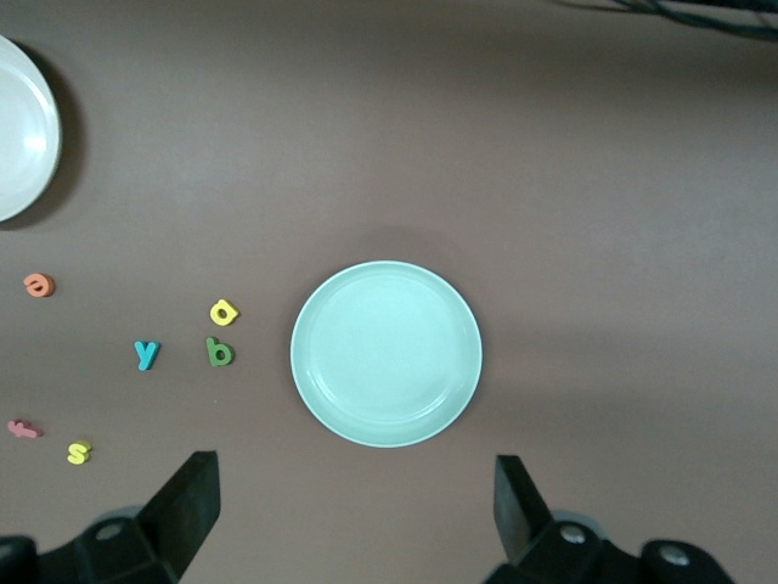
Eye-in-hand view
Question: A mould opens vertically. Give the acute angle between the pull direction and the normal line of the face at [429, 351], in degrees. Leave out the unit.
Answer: 2

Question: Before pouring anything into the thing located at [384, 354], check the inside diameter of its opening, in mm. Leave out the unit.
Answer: 189

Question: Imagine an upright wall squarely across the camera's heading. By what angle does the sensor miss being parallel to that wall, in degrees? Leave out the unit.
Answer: 83

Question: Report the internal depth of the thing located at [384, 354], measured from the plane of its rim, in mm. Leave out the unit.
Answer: 16

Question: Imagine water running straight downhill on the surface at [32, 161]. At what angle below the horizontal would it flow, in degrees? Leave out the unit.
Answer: 13

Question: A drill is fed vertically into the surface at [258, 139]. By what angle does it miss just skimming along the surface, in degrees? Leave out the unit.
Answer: 90

